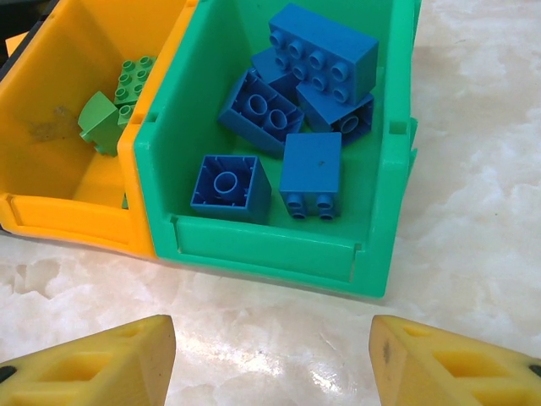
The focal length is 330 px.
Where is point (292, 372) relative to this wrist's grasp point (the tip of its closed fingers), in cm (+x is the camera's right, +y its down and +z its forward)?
(1.0, 5.1, 7.8)

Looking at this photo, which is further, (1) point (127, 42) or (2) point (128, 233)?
(1) point (127, 42)

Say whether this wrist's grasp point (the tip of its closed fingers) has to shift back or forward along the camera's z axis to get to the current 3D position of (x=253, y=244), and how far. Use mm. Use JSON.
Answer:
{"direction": "forward", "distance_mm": 66}

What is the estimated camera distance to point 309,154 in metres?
0.185

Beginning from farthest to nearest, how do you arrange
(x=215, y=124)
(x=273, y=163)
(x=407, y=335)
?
(x=273, y=163) > (x=215, y=124) > (x=407, y=335)

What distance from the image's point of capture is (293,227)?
200 mm

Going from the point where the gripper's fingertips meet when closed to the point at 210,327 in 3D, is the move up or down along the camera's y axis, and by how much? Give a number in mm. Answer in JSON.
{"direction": "down", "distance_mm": 35}

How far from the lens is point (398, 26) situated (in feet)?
0.502

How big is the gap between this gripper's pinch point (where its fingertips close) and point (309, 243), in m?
0.063

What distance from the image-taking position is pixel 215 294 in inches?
7.85

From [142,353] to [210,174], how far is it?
12.6cm

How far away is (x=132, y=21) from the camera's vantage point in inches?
9.52

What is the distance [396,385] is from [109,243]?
0.166 metres

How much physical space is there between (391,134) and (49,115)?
0.722 feet

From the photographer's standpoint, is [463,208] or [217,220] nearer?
[217,220]

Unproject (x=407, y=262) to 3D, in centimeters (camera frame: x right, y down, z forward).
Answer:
(7.5, 3.1, 18.1)

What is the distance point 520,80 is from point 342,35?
12.9 cm

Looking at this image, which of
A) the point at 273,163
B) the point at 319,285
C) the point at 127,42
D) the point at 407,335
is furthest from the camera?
the point at 127,42

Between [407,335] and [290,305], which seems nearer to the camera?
[407,335]

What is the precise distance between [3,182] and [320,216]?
0.634 ft

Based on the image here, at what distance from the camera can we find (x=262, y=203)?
191 mm

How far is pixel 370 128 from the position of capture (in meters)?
0.215

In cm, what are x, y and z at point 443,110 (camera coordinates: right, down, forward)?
(11.3, -6.3, 21.6)

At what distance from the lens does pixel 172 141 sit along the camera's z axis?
16.7 cm

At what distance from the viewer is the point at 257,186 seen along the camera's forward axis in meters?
0.181

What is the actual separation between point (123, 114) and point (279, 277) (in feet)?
0.539

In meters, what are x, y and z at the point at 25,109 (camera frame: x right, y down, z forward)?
(-0.155, -0.062, 0.208)
